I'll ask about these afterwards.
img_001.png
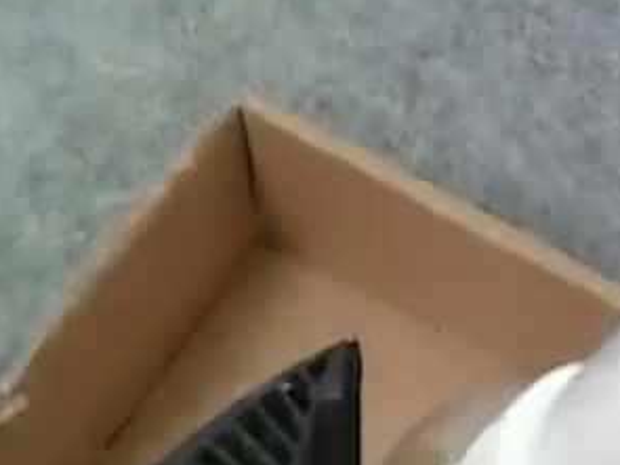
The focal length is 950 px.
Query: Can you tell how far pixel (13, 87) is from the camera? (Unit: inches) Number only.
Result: 9.8
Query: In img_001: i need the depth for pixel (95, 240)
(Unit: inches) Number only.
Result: 9.1
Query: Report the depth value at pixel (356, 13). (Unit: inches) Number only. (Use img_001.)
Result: 10.1
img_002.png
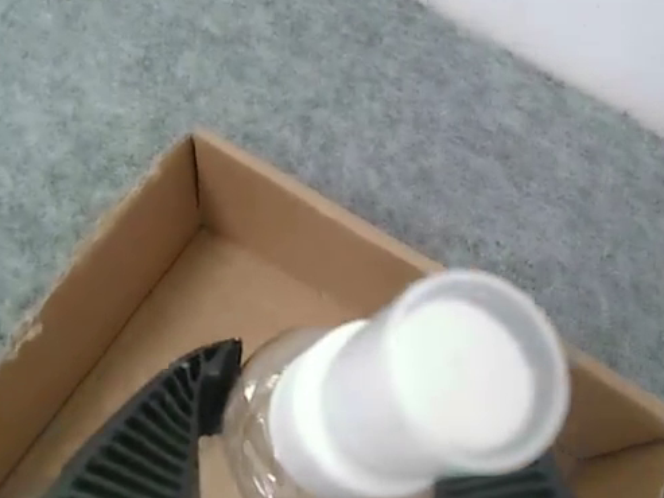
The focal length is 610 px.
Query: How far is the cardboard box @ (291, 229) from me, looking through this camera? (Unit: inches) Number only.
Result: 7.9
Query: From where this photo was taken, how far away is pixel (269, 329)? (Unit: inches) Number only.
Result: 8.5
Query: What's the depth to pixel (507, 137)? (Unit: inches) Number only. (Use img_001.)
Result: 9.5
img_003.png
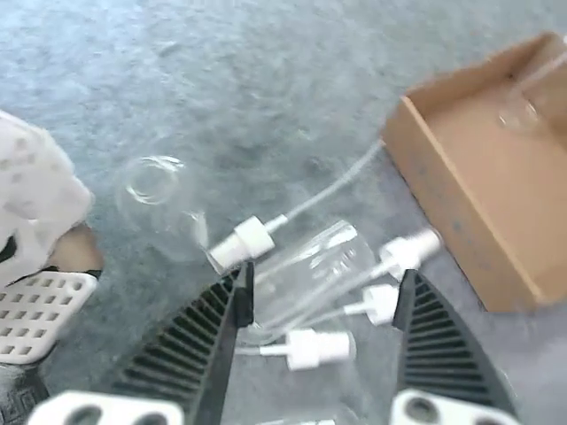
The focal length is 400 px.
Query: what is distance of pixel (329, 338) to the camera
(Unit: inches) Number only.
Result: 10.2
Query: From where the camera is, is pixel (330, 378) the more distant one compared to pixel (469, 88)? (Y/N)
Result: N
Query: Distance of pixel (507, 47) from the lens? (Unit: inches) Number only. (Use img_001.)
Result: 9.9
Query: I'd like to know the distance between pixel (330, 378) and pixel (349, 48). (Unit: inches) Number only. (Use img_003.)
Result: 10.5
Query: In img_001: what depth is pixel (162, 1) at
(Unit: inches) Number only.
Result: 10.2
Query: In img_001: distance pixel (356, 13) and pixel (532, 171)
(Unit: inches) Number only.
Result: 2.6
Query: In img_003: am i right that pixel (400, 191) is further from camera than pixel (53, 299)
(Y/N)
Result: Y
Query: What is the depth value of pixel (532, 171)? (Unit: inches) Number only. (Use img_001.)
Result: 9.3
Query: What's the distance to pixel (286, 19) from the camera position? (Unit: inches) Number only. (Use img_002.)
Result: 10.3
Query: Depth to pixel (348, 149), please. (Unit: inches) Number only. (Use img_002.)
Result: 9.6
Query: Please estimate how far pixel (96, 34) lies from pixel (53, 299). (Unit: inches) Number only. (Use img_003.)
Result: 8.4
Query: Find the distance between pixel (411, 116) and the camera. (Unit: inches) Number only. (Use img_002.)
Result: 9.9
